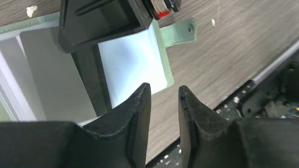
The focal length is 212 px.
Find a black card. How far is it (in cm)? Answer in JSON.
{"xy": [90, 81], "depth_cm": 18.7}
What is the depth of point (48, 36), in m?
0.166
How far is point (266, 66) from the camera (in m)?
0.303
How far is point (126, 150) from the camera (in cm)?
6.8
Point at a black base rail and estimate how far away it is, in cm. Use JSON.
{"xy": [272, 87], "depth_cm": 29.9}
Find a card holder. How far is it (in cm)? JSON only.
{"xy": [178, 31], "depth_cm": 22.2}
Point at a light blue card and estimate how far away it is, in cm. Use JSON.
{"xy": [131, 63], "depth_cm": 20.7}
